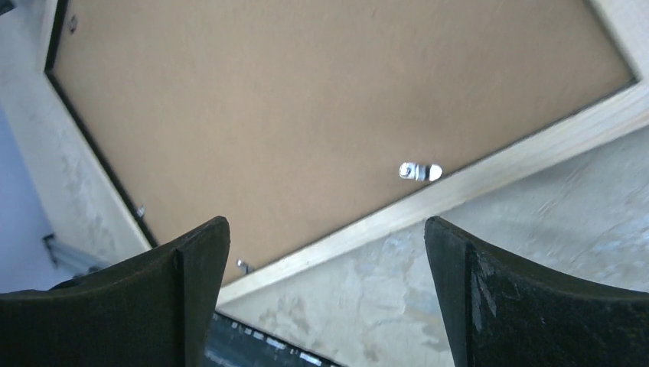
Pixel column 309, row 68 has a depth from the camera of 20.4 cm.
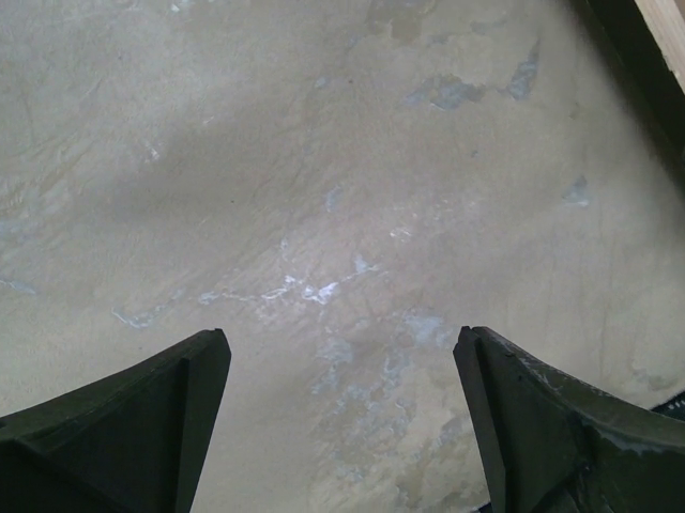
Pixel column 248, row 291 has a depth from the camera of 22.5 cm.
